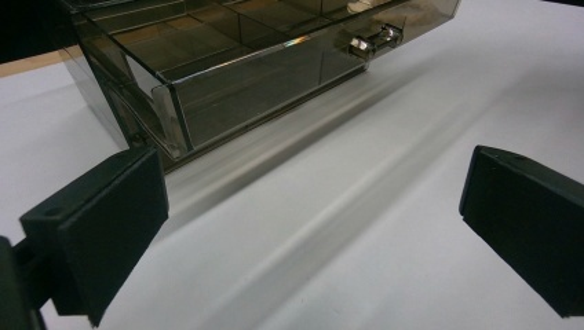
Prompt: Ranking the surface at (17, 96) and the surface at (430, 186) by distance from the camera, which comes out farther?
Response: the surface at (17, 96)

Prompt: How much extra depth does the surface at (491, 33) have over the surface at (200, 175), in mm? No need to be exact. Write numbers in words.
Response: one hundred ninety-five millimetres

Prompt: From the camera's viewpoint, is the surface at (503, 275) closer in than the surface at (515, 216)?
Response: no

